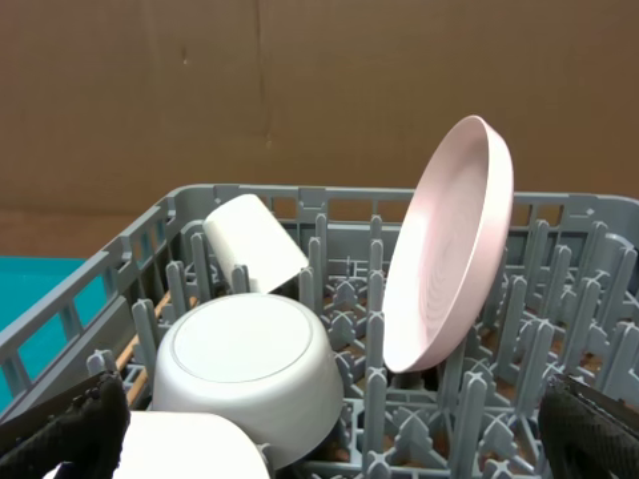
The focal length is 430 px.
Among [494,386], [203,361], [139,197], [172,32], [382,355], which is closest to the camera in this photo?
[203,361]

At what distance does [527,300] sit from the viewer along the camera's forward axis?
0.421 m

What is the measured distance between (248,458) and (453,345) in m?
0.119

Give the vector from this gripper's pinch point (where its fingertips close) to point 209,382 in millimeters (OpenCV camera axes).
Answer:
(-58, 37, 124)

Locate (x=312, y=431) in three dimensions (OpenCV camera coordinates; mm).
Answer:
(-4, 101, 227)

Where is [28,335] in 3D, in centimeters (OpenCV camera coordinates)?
(-17.4, 5.8, 26.1)

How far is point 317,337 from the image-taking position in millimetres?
247

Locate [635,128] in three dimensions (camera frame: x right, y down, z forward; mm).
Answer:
(398, -140, 526)

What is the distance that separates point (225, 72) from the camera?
561 millimetres

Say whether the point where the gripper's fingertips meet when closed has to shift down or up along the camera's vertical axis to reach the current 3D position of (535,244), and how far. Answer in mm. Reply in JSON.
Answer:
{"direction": "up", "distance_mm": 30}

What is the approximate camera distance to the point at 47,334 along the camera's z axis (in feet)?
1.330

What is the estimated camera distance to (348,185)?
607 mm

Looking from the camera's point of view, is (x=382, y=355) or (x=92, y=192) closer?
(x=382, y=355)

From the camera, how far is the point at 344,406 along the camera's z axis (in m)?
0.305

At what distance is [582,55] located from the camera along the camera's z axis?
498 millimetres

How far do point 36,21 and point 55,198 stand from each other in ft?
0.837

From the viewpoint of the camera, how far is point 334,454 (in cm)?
27.4

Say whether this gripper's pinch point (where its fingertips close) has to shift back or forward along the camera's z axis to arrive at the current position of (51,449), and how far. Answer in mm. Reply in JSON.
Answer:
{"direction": "back", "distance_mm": 23}

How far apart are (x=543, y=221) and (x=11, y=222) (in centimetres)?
72.3

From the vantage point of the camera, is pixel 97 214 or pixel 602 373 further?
pixel 97 214

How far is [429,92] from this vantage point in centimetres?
53.9

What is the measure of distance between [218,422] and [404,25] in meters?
0.486

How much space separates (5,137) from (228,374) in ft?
2.115

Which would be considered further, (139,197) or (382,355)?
(139,197)

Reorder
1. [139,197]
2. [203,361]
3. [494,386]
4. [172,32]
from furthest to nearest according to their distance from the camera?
1. [139,197]
2. [172,32]
3. [494,386]
4. [203,361]

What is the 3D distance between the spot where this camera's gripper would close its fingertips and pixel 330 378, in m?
0.155

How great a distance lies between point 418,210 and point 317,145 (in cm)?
24.8
